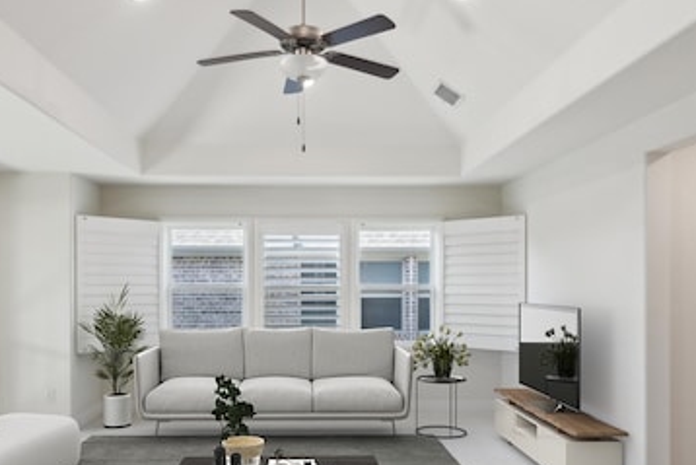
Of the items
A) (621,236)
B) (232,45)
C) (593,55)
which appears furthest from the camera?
(232,45)

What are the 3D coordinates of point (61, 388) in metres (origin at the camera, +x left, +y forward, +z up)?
(2.72, 5.79, -1.47)

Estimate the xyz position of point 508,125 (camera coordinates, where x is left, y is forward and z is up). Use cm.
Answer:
(-120, 503, 80)

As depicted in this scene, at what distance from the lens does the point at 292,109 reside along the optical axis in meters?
6.07

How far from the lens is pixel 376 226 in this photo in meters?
7.25

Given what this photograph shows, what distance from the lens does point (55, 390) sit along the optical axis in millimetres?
5790

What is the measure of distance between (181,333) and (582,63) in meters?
4.30

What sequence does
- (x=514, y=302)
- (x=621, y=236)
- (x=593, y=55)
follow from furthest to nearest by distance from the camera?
(x=514, y=302) → (x=621, y=236) → (x=593, y=55)

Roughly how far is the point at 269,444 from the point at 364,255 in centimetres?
260

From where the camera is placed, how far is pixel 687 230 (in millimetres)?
4420

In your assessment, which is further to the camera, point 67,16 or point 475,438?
point 475,438

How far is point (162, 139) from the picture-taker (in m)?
6.22

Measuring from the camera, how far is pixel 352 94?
5.97 meters

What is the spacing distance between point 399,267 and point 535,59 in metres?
3.52

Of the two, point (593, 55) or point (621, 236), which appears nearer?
point (593, 55)

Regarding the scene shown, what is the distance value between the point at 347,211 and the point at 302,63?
12.5 feet

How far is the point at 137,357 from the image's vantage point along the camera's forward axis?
18.2 feet

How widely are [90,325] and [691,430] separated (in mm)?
5130

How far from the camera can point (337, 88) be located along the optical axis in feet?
19.4

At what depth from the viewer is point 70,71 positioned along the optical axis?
13.8 feet

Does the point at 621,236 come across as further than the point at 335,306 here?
No

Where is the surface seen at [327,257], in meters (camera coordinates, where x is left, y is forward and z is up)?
(0.24, 7.21, -0.29)

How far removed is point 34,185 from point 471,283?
4.49 m
